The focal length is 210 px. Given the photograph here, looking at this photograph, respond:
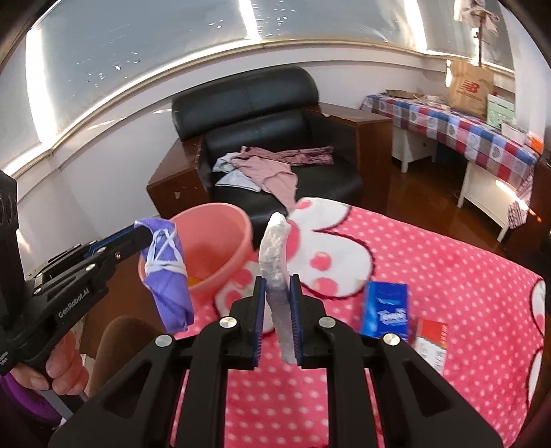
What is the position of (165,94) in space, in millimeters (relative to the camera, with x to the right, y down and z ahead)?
(-631, -756, 918)

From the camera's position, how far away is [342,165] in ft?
2.558

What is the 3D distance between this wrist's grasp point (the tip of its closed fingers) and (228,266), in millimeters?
173

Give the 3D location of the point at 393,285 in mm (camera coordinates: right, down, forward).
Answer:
(139, 69, 218)

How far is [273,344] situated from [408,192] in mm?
1314

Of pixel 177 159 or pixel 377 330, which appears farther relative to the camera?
pixel 177 159

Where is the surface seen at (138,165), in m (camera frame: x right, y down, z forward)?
(-0.911, -0.407, 1.144)

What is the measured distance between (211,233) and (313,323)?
0.413 m

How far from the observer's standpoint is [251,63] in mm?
959

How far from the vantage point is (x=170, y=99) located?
975 millimetres

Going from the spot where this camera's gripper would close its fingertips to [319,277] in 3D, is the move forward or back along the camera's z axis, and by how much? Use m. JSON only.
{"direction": "forward", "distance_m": 0.153}

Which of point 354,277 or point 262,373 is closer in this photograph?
point 262,373

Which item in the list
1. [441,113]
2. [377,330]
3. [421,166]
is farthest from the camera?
[421,166]

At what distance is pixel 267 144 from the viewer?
3.333ft

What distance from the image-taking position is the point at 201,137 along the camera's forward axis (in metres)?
0.916

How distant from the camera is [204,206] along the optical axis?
0.431 m

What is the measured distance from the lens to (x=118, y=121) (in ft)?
2.930

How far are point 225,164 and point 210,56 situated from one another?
66.9cm

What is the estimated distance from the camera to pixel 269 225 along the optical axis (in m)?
0.129

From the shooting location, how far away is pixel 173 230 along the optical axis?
0.165 metres

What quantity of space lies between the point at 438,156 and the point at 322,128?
1249 millimetres

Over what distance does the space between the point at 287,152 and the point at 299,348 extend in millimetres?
977

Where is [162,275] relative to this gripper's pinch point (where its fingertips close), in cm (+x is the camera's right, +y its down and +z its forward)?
(-9.2, 0.2, 2.0)

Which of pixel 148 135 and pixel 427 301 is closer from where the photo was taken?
pixel 427 301

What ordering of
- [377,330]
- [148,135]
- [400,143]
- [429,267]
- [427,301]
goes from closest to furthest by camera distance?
[377,330]
[427,301]
[429,267]
[148,135]
[400,143]

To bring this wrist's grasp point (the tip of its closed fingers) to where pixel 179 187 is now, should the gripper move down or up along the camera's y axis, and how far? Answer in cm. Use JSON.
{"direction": "up", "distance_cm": 15.8}

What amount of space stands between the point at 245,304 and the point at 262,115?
1.101m
